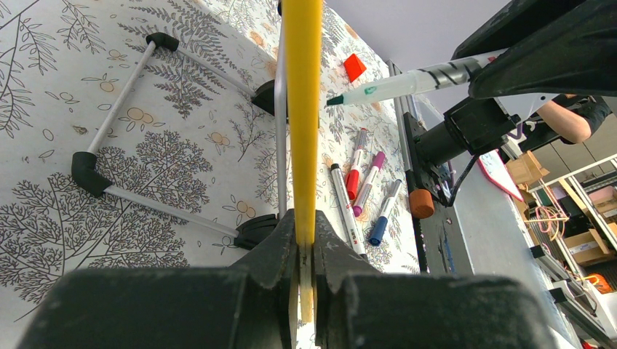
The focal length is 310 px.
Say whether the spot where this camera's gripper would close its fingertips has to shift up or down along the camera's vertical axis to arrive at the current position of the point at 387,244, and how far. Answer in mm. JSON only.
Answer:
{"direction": "down", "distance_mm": 55}

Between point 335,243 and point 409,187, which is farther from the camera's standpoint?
point 409,187

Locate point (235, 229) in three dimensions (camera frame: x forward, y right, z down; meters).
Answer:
(0.218, -0.052, 0.036)

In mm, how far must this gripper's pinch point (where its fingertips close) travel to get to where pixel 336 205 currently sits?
167

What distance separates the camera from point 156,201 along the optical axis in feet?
0.61

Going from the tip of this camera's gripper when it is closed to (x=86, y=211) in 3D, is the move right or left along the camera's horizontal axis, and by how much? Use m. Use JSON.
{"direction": "left", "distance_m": 0.114}

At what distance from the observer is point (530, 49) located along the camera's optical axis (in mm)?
114

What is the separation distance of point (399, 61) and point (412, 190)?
44.1 cm

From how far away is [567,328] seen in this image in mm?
651

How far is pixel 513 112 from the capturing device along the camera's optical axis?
1.411 feet

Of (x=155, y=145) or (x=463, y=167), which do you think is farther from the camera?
(x=463, y=167)

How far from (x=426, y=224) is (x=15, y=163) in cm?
42.1

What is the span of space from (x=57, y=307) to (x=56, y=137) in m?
0.18

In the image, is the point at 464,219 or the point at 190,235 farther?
the point at 464,219

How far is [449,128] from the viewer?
0.49 m

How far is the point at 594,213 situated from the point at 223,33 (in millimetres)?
4189

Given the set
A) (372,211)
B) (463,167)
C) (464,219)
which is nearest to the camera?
(372,211)

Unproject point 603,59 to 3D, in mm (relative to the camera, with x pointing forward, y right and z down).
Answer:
(122, 116, -47)

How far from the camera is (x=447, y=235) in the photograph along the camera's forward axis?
0.46 m

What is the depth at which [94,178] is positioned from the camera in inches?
6.60

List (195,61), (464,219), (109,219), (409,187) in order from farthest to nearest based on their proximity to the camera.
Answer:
(464,219) → (409,187) → (195,61) → (109,219)

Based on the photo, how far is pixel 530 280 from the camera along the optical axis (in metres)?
0.65

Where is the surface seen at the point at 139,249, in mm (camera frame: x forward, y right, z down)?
(169, -93, 39)

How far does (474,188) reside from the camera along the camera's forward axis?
707mm

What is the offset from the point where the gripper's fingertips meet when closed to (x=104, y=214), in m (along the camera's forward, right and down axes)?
(0.017, -0.108, 0.001)

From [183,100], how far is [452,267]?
1.264ft
